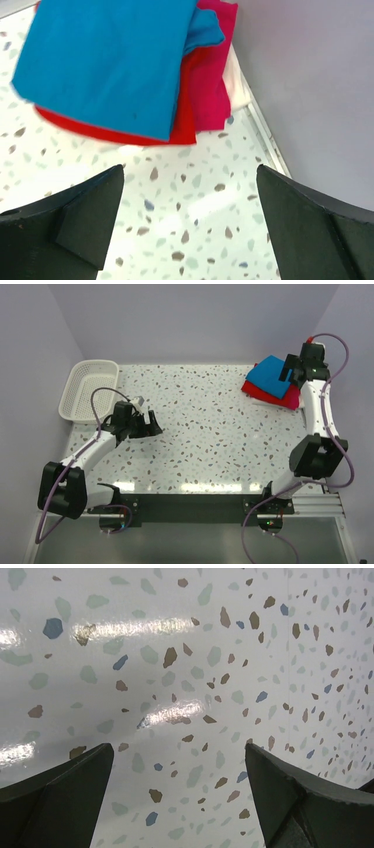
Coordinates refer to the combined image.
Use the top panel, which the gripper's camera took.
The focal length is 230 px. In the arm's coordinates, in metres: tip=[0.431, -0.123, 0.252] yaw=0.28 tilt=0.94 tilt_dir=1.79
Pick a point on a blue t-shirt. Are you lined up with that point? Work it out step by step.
Blue t-shirt: pixel (111, 64)
Spot straight below the gripper: (180, 162)
Gap right in the image ≈ -0.085 m
Gap up in the image ≈ 0.119 m
Image right, in the arm's axes = (cos(yaw), sin(yaw)) = (cos(0.28), sin(0.28)) = (0.961, 0.276)
Image up, in the arm's axes = (-sin(yaw), cos(yaw)) = (-0.276, 0.961)
Move = gap right × image right + gap up × image up = -0.085 × (0.961, 0.276) + 0.119 × (-0.276, 0.961) = (-0.115, 0.091) m
New position = tip + move = (0.431, -0.123) + (-0.115, 0.091) = (0.316, -0.032) m
Length of the move = √((-0.115)² + 0.091²) = 0.147 m
Lined up (within 0.02 m)? 0.147 ≥ 0.02, so no
